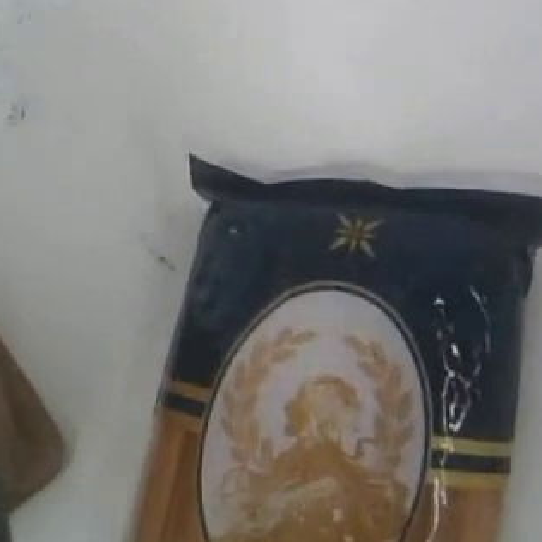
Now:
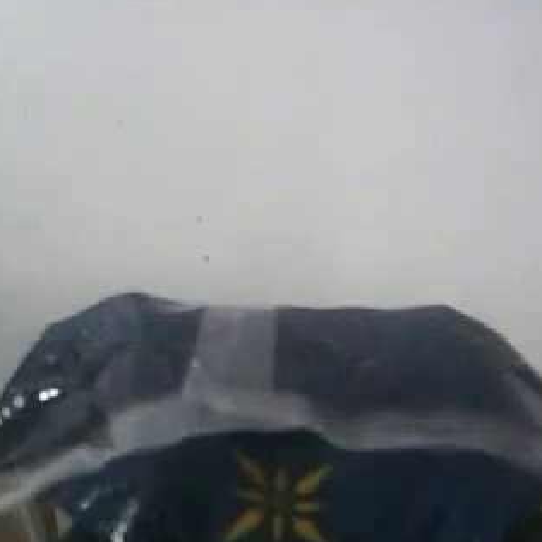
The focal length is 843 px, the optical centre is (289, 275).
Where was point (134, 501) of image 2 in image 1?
on the gripper
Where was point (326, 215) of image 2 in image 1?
out of view
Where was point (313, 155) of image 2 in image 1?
out of view
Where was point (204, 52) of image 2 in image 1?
out of view
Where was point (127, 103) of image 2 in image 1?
out of view
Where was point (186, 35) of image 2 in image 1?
out of view
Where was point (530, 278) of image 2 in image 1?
out of view
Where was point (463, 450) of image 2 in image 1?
on the gripper
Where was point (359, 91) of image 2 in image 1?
out of view
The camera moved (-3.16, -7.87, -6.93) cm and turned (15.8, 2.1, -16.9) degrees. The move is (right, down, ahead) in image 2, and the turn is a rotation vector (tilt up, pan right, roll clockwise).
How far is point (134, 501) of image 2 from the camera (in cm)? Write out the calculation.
Match in image 1: it moves with the camera, so can't triangulate
Depth by eye: about 8.0 cm
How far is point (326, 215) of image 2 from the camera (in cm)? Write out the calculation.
Match in image 1: out of view, so can't triangulate
Depth by eye: about 41.8 cm
